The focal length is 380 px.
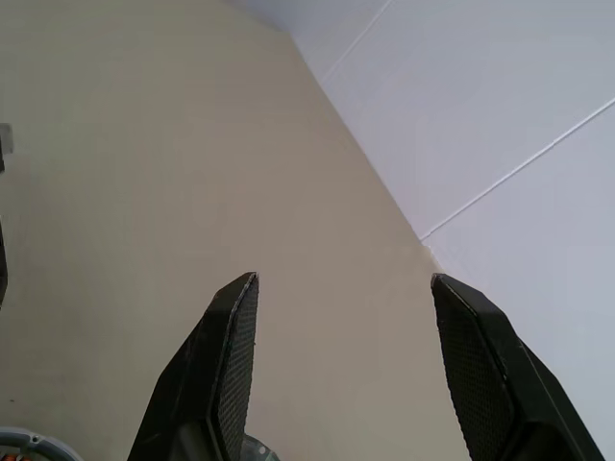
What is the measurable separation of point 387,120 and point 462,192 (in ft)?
0.674

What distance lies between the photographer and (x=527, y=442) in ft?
0.205

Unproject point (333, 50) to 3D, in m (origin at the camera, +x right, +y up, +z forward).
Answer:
(0.069, 0.382, 0.817)

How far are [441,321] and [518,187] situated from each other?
0.621 m

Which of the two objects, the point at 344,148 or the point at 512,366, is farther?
the point at 344,148

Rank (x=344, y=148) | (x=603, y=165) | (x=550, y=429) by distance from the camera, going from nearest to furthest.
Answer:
1. (x=550, y=429)
2. (x=603, y=165)
3. (x=344, y=148)

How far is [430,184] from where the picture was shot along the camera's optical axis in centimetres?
70.1

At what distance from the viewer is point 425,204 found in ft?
2.325

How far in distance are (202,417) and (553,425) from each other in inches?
2.24

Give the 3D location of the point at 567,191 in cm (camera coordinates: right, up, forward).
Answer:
(41.3, 5.5, 58.3)

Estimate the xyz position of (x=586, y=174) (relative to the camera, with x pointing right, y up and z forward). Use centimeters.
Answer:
(43.2, 8.0, 56.8)

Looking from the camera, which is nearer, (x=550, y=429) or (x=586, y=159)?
(x=550, y=429)

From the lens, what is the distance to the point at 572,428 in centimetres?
6.0

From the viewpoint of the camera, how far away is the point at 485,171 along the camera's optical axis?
646 mm

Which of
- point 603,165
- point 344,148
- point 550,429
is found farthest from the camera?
point 344,148

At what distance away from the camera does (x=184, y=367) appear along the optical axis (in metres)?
0.070

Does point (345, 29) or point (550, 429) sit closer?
point (550, 429)

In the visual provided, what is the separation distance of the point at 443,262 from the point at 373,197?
176mm

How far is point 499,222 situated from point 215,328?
0.666m

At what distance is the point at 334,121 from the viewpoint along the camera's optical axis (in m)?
0.842

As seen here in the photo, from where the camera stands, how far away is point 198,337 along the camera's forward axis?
75mm

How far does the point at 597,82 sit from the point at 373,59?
1.253 ft

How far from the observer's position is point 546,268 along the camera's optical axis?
60.1cm
